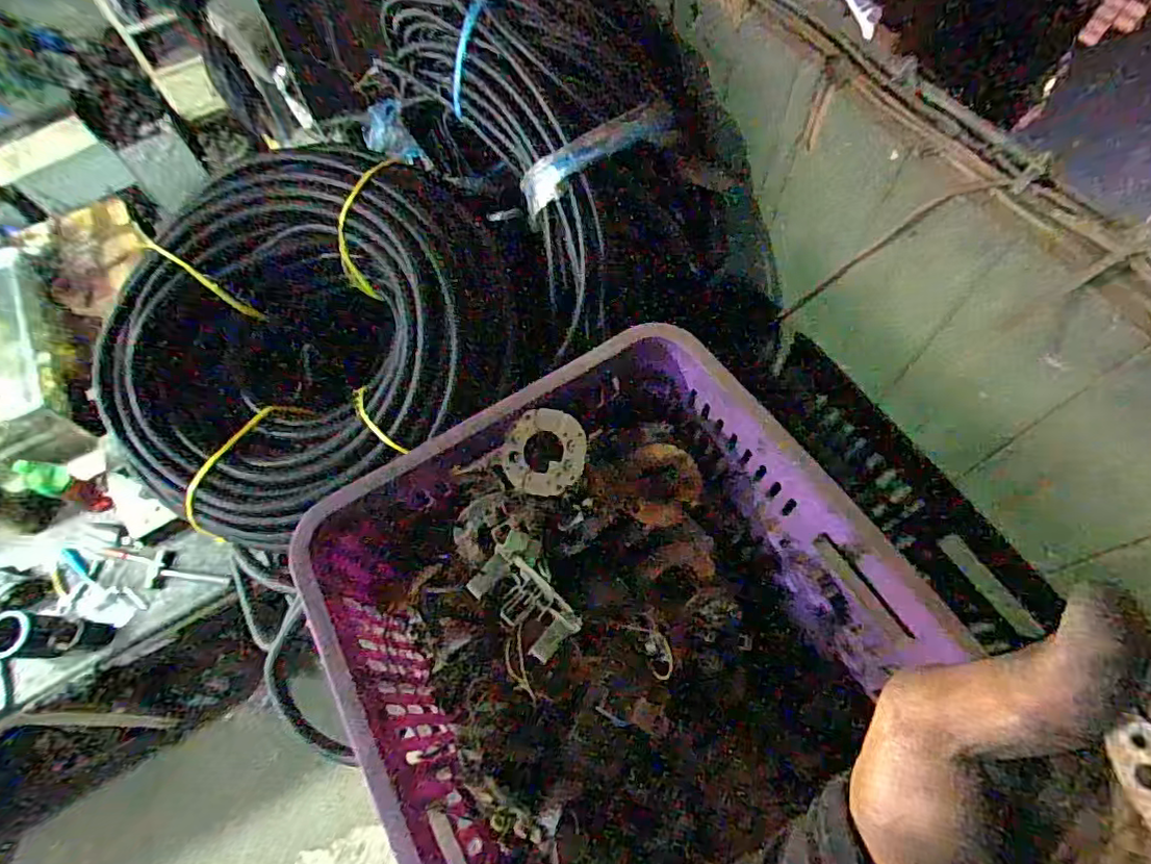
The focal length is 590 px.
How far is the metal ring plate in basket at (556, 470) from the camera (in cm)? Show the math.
Opposite edges: (543, 408), (543, 497)
Real size ≈ 7.3 cm
Size in pixels = 497 − 408 = 89 px
Depth = focal length × real size ÷ size in pixels = 590 × 7.3 ÷ 89 = 48.4 cm
